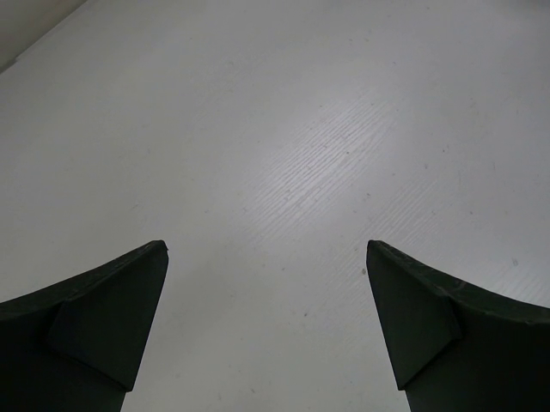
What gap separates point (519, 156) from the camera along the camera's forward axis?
0.34m

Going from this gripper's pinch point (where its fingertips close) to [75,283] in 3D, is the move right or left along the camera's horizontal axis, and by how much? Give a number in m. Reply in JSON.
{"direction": "left", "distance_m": 0.052}

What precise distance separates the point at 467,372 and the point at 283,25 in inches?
16.91

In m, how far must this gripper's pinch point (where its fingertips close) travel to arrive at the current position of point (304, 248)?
0.19

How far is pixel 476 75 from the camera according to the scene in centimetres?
37.0

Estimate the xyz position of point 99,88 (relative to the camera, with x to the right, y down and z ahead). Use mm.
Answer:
(-219, -150, 410)

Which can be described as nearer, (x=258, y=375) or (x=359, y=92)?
(x=258, y=375)

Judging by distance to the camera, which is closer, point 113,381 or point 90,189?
point 113,381

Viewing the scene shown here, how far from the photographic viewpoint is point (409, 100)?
1.213ft

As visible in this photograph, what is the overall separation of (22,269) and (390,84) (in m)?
0.45

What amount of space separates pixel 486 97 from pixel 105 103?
0.44 meters

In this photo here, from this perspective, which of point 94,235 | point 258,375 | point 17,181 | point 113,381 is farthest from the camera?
point 17,181

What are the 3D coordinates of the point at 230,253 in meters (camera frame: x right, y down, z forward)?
(-0.048, 0.044, 0.344)

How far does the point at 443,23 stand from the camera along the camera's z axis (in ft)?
1.28

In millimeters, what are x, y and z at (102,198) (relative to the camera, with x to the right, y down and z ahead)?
(-195, -13, 372)

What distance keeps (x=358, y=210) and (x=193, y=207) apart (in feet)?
0.57

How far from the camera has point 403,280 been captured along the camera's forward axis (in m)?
0.11

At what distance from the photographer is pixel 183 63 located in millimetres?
408

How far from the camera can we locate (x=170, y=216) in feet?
1.18

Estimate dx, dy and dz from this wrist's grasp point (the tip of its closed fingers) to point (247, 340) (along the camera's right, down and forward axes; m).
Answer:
(-0.023, 0.108, 0.173)

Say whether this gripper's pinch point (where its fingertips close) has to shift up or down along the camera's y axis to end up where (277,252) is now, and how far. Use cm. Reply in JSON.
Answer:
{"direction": "down", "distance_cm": 2.6}

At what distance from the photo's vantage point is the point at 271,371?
1.027 feet

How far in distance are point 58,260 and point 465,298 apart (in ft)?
1.30

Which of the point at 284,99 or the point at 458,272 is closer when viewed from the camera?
the point at 458,272

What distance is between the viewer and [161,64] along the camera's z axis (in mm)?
411

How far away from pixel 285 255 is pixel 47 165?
0.30m

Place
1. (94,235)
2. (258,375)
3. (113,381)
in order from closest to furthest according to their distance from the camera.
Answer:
(113,381), (258,375), (94,235)
